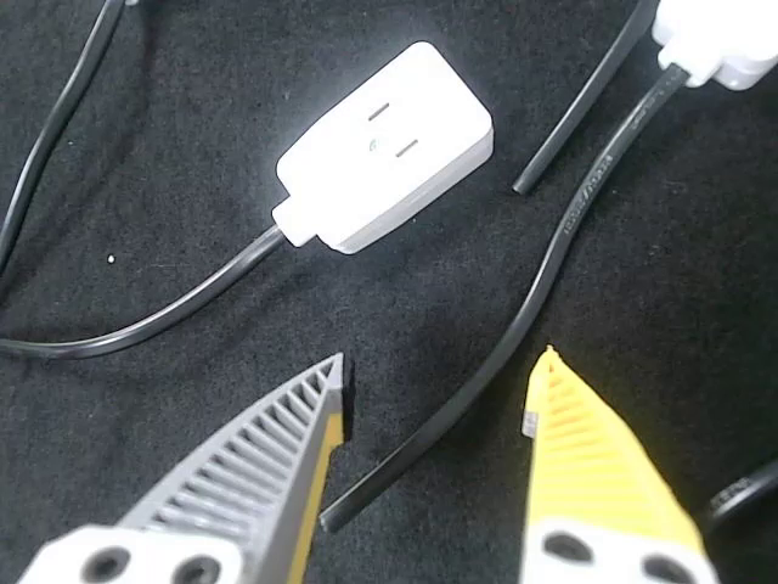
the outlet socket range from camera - 13 cm
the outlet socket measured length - 6 cm
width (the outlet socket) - 3 cm
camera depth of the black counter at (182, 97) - 17 cm
